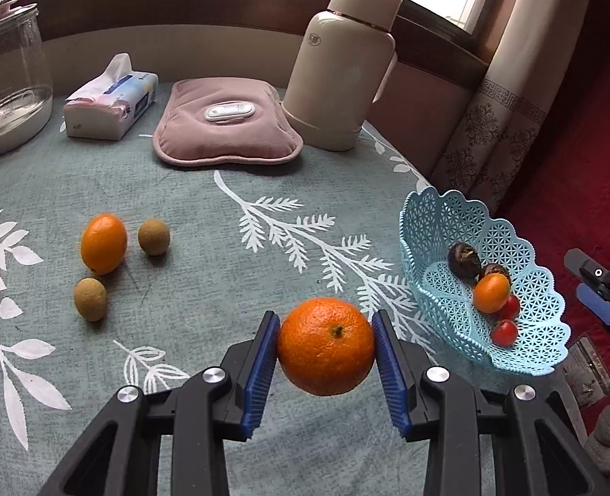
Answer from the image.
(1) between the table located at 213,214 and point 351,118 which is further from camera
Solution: point 351,118
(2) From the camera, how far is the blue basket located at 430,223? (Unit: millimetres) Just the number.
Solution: 292
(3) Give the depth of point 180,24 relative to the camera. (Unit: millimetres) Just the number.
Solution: 388
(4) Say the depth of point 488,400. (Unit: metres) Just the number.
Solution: 0.067
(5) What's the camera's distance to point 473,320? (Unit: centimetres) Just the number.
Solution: 24.4
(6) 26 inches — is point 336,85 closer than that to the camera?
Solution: Yes
